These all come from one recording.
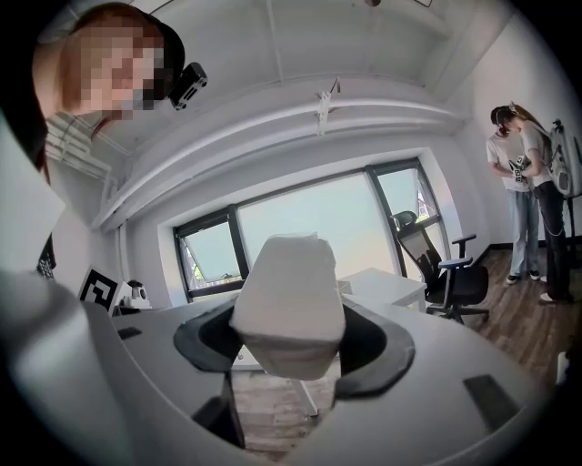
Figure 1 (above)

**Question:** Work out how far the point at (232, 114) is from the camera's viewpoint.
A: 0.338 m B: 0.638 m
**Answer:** B: 0.638 m

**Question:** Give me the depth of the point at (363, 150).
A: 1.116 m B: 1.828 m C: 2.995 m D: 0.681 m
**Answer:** A: 1.116 m

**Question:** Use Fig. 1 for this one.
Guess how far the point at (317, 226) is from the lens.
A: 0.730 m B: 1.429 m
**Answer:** B: 1.429 m

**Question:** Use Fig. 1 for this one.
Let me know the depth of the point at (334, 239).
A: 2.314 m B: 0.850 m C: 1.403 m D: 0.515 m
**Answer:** C: 1.403 m

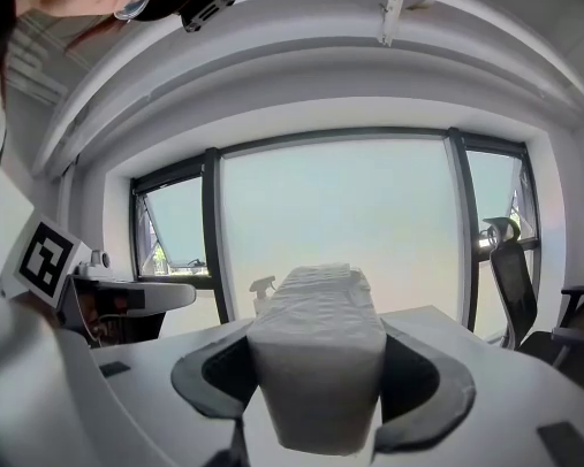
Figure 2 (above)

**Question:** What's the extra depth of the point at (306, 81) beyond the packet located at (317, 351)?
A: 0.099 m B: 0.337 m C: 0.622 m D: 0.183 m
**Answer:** C: 0.622 m

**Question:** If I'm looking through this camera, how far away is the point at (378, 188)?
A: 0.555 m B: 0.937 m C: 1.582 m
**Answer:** B: 0.937 m

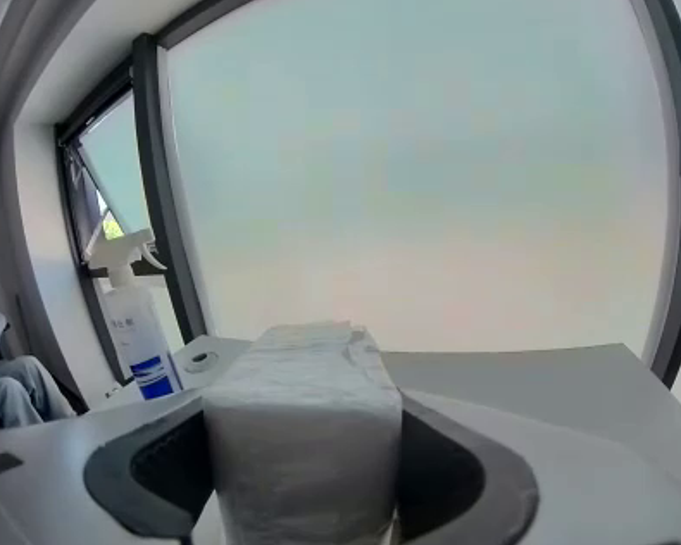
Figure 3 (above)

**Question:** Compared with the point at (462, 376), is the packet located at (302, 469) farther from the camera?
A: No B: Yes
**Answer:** A: No

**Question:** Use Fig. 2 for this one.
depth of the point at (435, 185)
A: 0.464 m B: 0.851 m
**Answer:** B: 0.851 m

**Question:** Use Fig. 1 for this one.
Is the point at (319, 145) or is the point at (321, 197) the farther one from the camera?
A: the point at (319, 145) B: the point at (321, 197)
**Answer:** B: the point at (321, 197)

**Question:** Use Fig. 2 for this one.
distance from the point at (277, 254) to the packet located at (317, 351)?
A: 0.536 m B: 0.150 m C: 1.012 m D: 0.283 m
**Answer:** C: 1.012 m

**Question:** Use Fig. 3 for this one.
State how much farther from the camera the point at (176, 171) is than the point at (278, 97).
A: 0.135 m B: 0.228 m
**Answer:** A: 0.135 m

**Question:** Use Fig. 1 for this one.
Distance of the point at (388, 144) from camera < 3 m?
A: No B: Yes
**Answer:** B: Yes

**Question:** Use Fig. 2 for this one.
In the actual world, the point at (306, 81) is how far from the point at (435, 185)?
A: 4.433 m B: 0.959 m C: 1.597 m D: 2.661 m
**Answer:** B: 0.959 m

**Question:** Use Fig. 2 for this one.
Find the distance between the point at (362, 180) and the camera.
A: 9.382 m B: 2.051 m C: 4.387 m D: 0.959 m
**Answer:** D: 0.959 m

